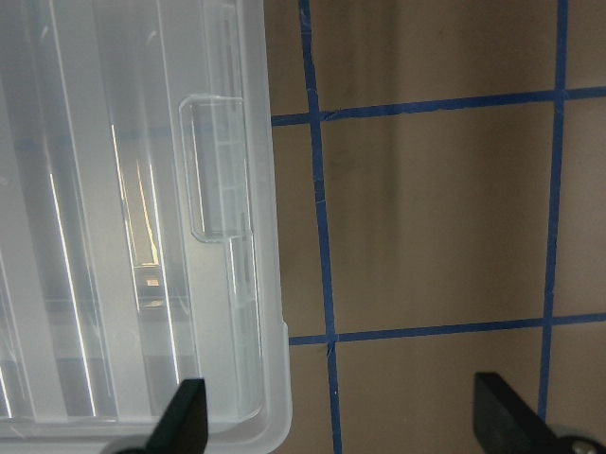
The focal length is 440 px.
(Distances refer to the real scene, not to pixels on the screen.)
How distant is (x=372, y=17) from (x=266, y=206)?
9.52 inches

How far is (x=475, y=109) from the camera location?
16.68 inches

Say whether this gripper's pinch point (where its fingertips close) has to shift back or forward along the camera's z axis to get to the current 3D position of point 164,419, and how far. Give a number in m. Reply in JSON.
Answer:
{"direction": "back", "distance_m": 0.041}

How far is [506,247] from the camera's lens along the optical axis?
45.7cm

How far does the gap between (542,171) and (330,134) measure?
0.21m

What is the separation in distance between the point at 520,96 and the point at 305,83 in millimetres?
207

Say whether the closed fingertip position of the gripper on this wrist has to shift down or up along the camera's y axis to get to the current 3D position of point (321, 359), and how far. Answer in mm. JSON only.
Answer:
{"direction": "down", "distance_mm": 91}

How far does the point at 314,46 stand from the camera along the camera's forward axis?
409 mm

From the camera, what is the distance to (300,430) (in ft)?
1.67

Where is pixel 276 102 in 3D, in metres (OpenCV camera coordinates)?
(-0.031, -0.117, 0.421)

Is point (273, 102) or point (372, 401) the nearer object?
point (273, 102)

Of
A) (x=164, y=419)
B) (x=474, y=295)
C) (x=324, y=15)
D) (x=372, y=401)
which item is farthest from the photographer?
(x=372, y=401)

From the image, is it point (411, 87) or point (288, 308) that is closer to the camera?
point (411, 87)

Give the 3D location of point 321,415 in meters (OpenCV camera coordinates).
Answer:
(0.015, 0.221, 0.504)

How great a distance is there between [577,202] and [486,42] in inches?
7.38

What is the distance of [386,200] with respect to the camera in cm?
44.5

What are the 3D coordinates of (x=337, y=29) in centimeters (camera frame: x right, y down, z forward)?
(2.7, -18.1, 40.6)

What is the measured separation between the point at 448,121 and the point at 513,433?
355 mm

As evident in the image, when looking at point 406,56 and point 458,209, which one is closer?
point 406,56

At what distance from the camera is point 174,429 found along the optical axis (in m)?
0.11

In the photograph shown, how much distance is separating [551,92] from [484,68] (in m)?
0.07

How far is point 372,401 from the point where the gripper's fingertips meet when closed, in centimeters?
37.5

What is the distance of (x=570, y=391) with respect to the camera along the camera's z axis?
0.50m

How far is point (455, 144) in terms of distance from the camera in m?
0.43

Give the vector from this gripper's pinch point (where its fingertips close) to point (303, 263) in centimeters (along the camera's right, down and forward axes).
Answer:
(-1.6, -1.9, 30.0)

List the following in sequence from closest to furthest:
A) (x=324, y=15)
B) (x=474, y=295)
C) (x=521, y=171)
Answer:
(x=324, y=15)
(x=521, y=171)
(x=474, y=295)

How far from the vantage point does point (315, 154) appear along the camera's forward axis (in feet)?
1.42
